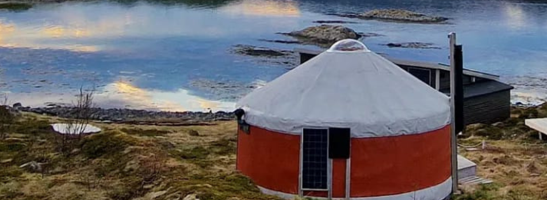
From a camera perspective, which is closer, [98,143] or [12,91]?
[98,143]

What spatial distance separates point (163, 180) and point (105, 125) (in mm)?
12469

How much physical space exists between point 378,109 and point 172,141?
919 centimetres

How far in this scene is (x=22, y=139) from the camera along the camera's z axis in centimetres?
1771

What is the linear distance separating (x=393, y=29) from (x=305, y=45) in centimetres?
1705

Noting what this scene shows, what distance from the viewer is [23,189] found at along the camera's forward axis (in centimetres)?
1249

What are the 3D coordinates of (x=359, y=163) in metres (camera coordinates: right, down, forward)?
(1.66, 1.24, 13.15)

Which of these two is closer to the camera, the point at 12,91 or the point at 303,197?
the point at 303,197

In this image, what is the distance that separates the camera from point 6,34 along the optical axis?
54.7 meters

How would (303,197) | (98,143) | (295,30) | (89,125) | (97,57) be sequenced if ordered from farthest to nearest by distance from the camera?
(295,30) → (97,57) → (89,125) → (98,143) → (303,197)

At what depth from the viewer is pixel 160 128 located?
2369 cm

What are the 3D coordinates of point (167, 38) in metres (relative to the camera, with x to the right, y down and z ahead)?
(-9.34, -5.38, 57.38)

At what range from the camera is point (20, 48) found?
1875 inches

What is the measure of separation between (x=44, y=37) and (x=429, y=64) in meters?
39.6

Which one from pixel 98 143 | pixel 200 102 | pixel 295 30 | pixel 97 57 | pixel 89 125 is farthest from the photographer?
pixel 295 30

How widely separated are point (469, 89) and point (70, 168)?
1607 cm

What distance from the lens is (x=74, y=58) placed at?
44.5 m

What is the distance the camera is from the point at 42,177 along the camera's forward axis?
44.2 ft

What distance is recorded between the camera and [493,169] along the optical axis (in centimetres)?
1815

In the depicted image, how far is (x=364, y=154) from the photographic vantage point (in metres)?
13.1

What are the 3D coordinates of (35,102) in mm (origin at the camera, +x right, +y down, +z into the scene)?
(-11170, 135, 30381)

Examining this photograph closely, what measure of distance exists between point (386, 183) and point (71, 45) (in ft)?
137

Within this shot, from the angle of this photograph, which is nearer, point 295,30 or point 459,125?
point 459,125
